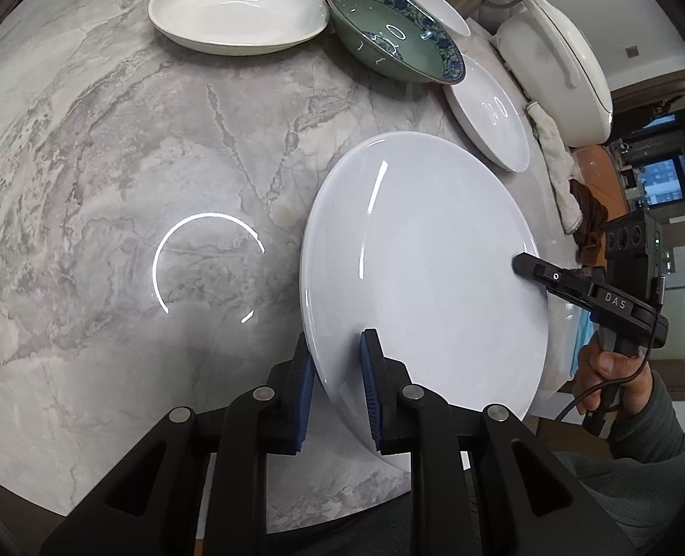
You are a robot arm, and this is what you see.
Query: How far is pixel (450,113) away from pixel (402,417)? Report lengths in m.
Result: About 0.341 m.
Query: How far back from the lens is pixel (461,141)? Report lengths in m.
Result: Pixel (461,141) sits about 0.284 m away.
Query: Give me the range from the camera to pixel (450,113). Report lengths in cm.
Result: Approximately 28.4 cm.
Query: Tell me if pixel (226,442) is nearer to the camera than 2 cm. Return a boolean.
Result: False
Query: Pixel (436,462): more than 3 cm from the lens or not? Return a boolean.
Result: True
